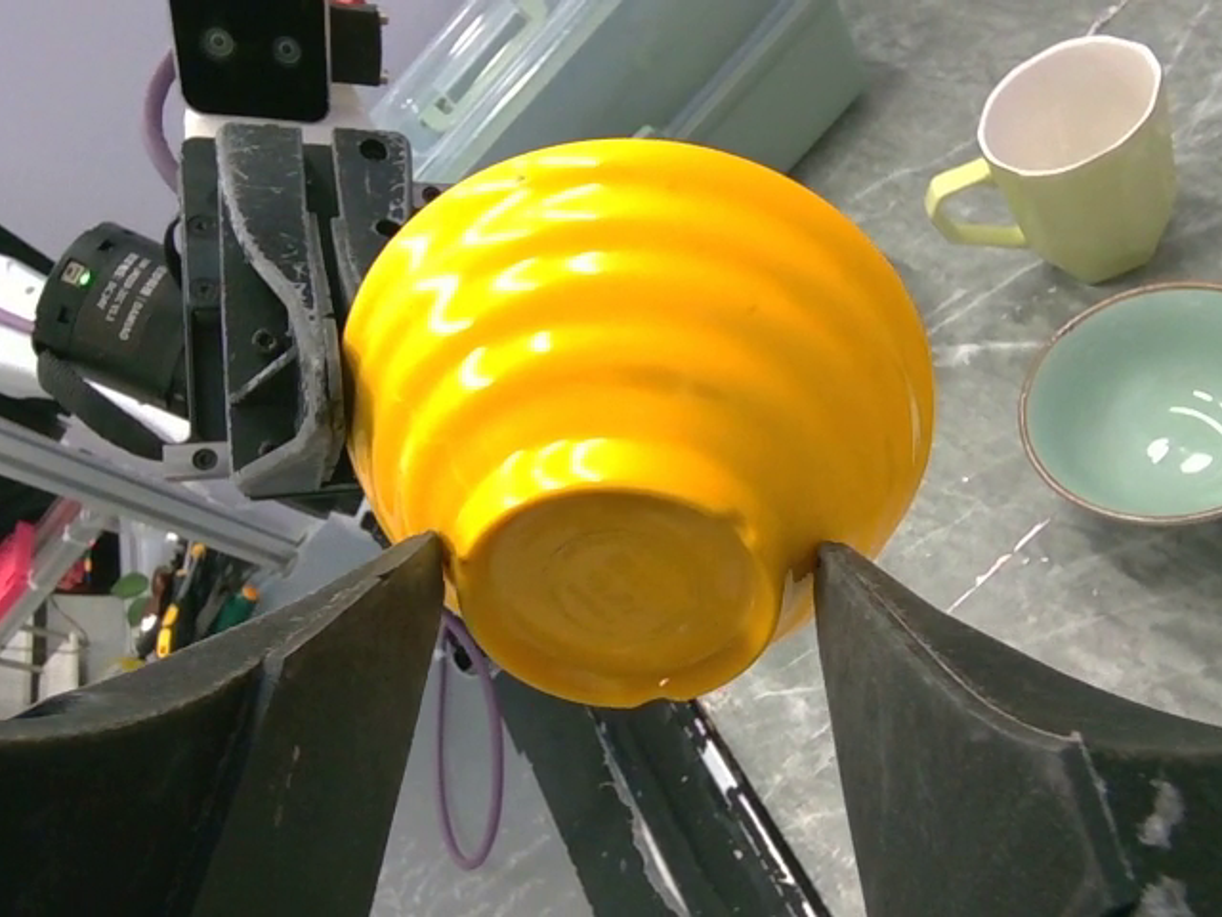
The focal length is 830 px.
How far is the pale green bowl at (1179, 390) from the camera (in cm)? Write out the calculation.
Real span ≈ 11.1 cm
Edge pixels: (1177, 285), (1177, 522)
Apparent span = 522 - 285 = 237 px
Depth = focal length · real span / apparent span = 830 · 11.1 / 237 = 38.9 cm
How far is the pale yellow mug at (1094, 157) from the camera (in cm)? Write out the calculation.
Real span ≈ 10.1 cm
Edge pixels: (980, 122), (1175, 182)
Apparent span = √((1175 - 980)² + (182 - 122)²) = 204 px
Depth = focal length · real span / apparent span = 830 · 10.1 / 204 = 41.1 cm
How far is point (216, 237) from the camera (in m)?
0.227
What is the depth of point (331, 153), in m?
0.239
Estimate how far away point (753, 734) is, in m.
0.477
